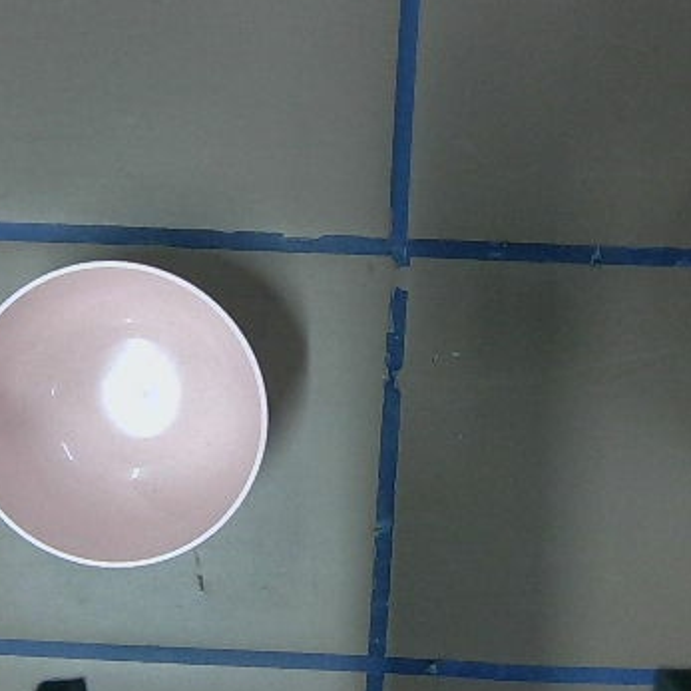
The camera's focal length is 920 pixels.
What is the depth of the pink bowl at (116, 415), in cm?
46.5
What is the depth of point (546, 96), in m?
0.483
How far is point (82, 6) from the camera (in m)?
0.484
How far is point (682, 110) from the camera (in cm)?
48.3
